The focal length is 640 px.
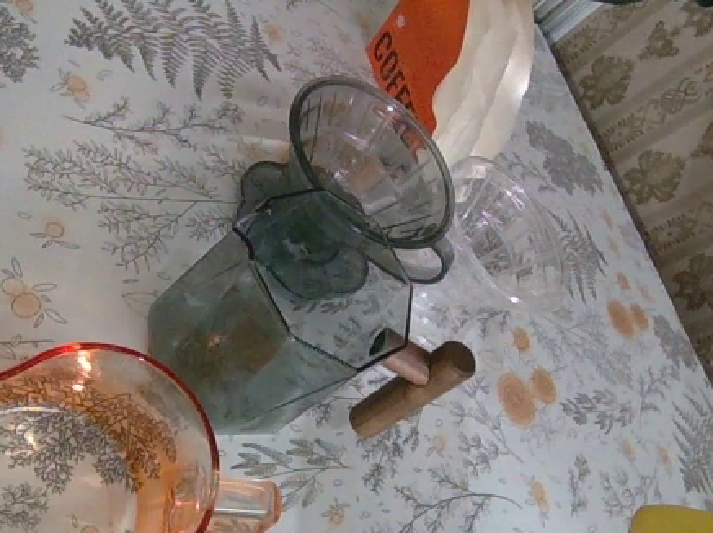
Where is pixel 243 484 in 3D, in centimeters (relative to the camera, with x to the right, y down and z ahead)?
(-4.0, 7.7, 21.7)

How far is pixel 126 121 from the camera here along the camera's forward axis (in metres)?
0.349

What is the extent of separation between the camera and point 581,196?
0.699 metres

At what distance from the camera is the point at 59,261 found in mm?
286

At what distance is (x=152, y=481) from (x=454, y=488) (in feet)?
0.638

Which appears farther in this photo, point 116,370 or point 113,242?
point 113,242

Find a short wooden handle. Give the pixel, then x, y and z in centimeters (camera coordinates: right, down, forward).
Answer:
(411, 388), at (2.6, 5.8, 30.2)

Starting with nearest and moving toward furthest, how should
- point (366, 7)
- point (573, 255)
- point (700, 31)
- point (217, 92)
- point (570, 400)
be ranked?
1. point (217, 92)
2. point (570, 400)
3. point (366, 7)
4. point (573, 255)
5. point (700, 31)

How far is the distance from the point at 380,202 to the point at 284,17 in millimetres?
200

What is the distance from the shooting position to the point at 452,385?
0.294m

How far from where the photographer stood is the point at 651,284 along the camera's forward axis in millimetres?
714

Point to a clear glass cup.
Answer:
(506, 215)

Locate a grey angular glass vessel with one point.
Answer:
[279, 308]

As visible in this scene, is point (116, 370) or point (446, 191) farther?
point (446, 191)

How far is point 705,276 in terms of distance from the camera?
0.764 meters

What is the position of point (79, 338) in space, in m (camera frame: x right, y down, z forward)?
(-0.126, 0.032, 0.276)

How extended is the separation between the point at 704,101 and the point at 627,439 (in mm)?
437

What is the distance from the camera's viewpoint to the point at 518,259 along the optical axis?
426 millimetres

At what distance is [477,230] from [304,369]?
226 mm

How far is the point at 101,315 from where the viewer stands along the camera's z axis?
11.35 inches
